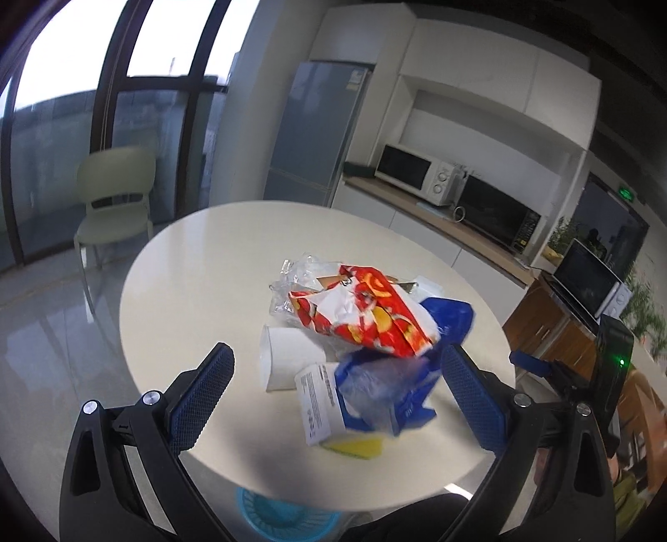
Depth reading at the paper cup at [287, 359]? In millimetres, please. 231 millimeters
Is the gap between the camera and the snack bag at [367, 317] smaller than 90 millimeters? no
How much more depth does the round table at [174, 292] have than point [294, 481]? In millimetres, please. 146 millimeters
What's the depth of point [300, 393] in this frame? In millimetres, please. 220 millimeters
